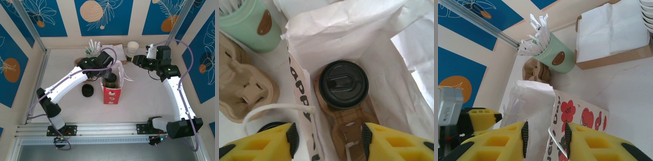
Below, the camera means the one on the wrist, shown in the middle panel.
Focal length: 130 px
fingertip plane to the takeout coffee near (344, 84): 129mm
forward end effector travel left to the brown carrier near (348, 124): 164mm
lateral move to align with the brown carrier near (348, 124): Right 48mm
